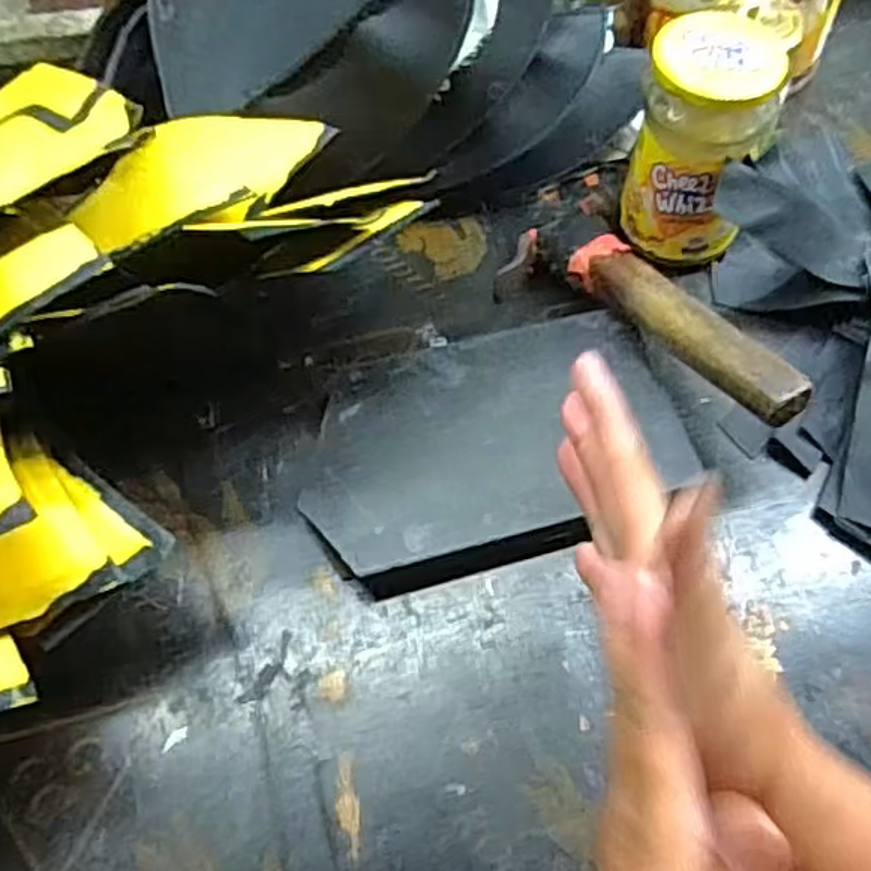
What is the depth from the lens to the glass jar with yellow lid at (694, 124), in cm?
52.6
